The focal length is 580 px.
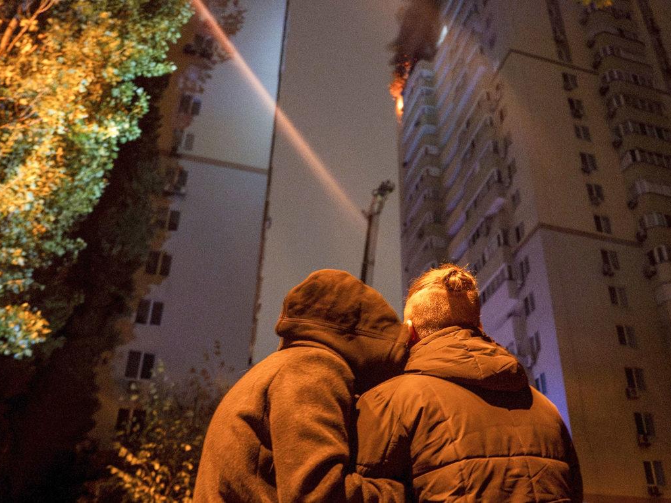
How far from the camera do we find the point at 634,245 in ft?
110

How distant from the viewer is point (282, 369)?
226 centimetres

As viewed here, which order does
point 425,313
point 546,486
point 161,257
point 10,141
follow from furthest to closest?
point 161,257
point 10,141
point 425,313
point 546,486

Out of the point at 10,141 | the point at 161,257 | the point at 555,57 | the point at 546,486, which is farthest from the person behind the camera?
the point at 555,57

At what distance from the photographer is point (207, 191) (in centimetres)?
2903

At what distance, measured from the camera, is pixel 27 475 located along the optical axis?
708 inches

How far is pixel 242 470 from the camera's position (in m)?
2.16

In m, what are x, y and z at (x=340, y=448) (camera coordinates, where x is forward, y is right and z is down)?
(2.06, 0.02, 0.69)

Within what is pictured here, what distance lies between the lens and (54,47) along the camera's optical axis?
1156 centimetres

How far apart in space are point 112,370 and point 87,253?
4.67 m

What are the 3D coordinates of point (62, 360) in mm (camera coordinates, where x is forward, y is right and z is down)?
(20189, -9258, 3707)

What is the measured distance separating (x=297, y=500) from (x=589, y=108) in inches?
1639

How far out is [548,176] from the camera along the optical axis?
113 ft

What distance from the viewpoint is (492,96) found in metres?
41.6

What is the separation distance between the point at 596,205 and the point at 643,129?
712 cm

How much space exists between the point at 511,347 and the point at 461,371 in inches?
1233

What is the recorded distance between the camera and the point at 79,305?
69.1 ft

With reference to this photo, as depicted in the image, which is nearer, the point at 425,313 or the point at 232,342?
the point at 425,313

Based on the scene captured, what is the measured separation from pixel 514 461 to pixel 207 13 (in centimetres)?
3541

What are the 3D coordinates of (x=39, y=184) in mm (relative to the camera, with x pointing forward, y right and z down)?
(10873, -5400, -1222)

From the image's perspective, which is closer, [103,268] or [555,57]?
[103,268]

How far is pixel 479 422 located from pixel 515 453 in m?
0.19

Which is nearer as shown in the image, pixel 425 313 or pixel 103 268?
pixel 425 313
